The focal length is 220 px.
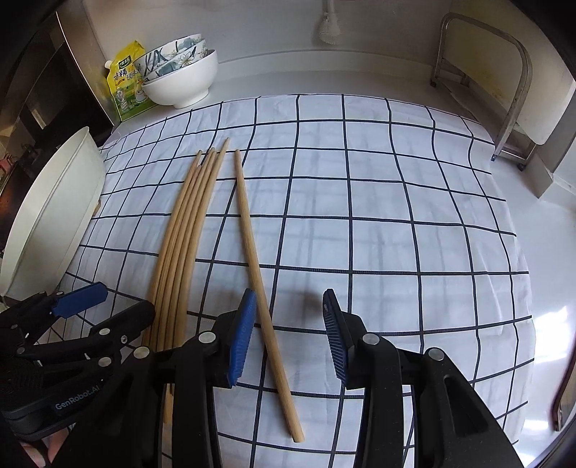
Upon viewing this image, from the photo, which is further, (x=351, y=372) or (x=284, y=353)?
(x=284, y=353)

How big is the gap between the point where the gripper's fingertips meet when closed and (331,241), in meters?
0.05

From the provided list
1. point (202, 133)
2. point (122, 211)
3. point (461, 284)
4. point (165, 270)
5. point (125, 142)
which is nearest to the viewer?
point (461, 284)

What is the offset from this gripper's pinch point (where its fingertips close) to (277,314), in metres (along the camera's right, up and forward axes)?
(-0.008, -0.005, 0.001)

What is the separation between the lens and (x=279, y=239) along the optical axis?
0.500 feet

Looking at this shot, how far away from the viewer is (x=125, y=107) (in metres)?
0.32

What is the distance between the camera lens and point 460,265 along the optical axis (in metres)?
0.12

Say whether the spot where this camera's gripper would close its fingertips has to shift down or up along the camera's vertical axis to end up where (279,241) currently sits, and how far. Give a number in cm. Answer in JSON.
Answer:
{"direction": "up", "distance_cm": 4.0}

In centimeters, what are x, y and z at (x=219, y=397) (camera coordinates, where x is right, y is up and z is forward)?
(-4.3, -9.4, 10.8)

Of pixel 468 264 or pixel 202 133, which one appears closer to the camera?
pixel 468 264

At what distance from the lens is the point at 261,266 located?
14.5cm

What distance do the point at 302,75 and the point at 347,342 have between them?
38.7cm

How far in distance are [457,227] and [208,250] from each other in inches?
7.57

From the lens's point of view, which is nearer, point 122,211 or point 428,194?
point 428,194

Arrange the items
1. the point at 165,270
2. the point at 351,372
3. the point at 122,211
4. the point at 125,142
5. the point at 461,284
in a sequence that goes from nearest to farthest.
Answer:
the point at 351,372 < the point at 461,284 < the point at 165,270 < the point at 122,211 < the point at 125,142

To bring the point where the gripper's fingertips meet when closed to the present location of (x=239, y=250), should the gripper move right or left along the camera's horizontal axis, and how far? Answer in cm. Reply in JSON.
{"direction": "left", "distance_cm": 3.6}

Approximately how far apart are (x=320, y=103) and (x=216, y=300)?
0.21m

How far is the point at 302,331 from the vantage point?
0.405ft

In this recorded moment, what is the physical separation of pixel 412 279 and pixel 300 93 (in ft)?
0.91

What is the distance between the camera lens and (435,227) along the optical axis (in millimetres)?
139

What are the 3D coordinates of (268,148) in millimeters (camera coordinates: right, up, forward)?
(-20, 93, 198)

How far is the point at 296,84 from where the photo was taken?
0.902 feet

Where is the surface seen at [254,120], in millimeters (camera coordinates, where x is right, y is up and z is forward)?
(-38, 137, 213)

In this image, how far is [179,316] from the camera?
13.0 cm

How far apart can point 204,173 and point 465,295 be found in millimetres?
239

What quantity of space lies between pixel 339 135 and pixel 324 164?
0.146 feet

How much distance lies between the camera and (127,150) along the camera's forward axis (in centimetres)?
24.7
